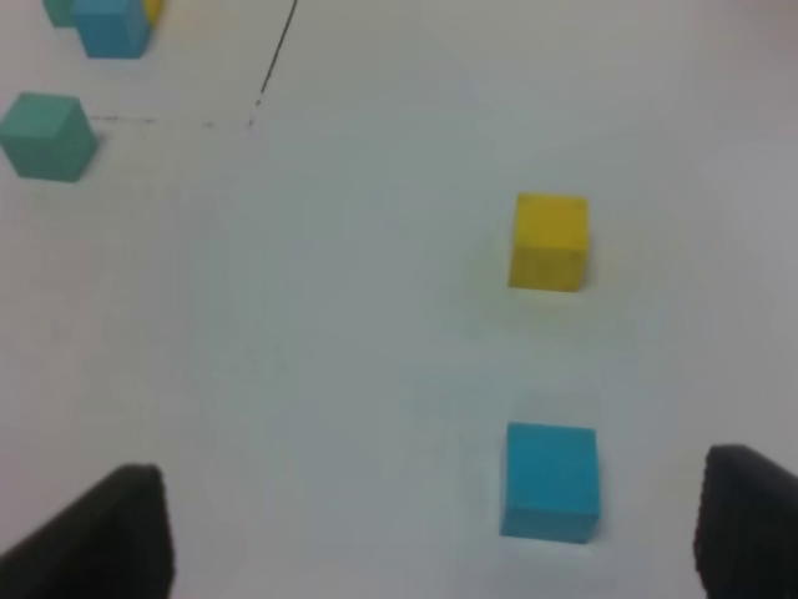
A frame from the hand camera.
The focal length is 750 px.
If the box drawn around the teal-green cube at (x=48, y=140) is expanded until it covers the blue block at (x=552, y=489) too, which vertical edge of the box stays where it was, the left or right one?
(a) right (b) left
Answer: (b)
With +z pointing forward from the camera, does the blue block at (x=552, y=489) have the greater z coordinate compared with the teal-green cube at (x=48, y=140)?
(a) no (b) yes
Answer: (a)
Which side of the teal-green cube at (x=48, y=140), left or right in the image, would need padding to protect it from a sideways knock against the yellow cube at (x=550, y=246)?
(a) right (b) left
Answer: (a)
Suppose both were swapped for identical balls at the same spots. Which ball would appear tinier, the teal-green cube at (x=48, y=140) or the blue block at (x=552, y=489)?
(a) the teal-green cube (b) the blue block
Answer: (a)
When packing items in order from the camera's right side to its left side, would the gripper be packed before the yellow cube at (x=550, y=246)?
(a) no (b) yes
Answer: (a)
